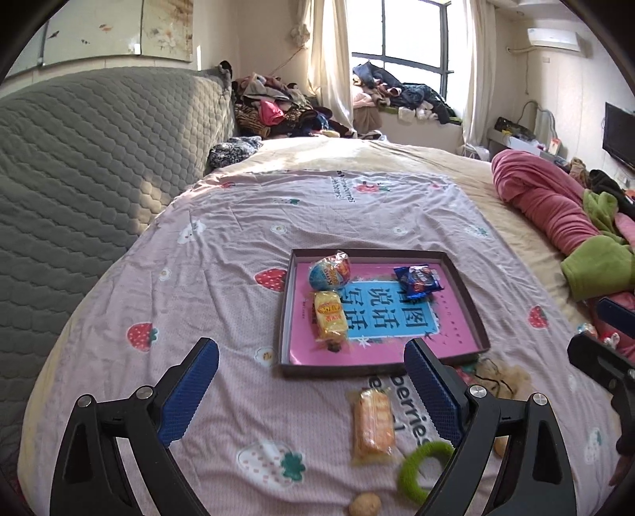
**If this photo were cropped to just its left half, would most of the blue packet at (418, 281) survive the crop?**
No.

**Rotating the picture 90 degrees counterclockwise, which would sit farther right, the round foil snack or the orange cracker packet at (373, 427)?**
The orange cracker packet.

